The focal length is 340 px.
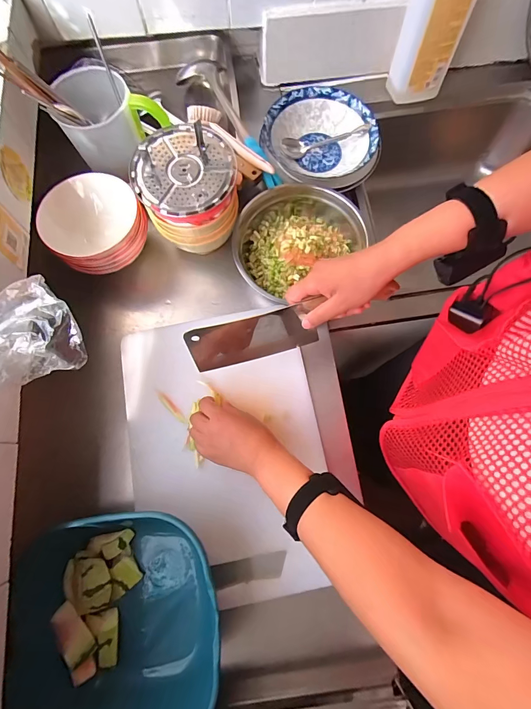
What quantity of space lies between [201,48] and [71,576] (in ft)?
3.264

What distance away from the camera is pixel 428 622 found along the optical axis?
0.247m

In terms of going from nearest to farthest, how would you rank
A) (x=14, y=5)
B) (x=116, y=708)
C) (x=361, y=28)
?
(x=116, y=708)
(x=14, y=5)
(x=361, y=28)

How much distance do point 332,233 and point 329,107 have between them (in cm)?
24.9

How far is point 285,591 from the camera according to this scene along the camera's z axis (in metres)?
0.474

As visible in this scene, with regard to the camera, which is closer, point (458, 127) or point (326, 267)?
point (326, 267)

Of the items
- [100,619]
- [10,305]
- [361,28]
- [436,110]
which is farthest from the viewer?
[436,110]

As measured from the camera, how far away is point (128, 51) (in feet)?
2.216

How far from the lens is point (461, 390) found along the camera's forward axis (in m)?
0.362

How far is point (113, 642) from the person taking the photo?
0.457m

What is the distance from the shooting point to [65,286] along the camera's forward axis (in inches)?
22.44

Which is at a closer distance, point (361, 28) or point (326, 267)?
point (326, 267)

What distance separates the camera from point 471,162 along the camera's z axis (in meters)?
0.863

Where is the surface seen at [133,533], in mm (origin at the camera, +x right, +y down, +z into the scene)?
(-192, 260, 492)

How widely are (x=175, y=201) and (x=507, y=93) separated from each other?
0.772 metres

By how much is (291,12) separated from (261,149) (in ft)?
0.819

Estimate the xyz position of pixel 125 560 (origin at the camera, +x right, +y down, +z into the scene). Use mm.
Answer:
(-198, 293, 481)

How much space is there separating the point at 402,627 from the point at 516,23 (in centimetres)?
103.9

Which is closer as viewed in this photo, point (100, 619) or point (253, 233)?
point (100, 619)

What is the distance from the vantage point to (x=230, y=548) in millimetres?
491

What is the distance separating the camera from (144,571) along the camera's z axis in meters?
0.479

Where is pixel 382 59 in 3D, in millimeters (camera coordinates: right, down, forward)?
(240, -605, 697)

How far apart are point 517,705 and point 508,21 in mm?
1032
